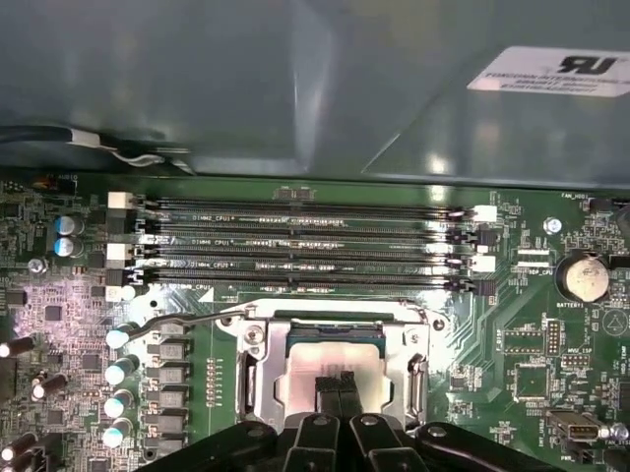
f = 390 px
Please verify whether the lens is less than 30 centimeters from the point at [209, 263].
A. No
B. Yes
B.
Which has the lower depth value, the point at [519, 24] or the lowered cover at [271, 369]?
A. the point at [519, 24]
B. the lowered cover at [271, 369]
A.
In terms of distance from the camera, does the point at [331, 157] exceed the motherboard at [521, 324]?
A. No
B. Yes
A.
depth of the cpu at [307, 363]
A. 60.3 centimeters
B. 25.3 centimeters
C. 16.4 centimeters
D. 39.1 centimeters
C.
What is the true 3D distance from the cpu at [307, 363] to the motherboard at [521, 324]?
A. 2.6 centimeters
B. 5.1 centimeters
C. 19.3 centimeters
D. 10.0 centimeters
D.
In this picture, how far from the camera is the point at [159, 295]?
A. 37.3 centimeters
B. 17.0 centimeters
B.
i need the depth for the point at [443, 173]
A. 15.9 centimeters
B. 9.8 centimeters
A.
